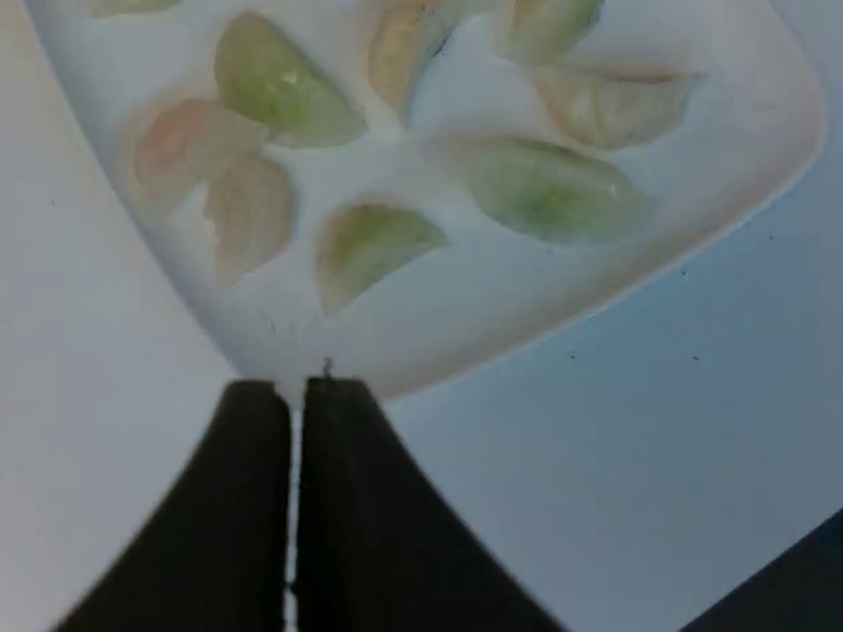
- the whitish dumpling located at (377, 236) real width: 3.8 cm.
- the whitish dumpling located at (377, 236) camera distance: 38.5 cm.
